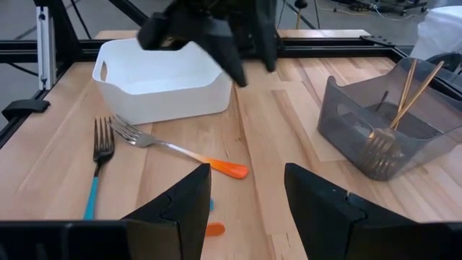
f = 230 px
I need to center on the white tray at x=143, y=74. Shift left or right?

left

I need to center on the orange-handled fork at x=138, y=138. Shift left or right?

left

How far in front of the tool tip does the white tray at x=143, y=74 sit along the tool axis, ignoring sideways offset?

33.7 centimeters

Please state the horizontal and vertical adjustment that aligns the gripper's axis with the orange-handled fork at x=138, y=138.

13.8 centimeters left, 6.9 centimeters down

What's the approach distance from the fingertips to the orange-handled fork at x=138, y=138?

20.9 centimeters

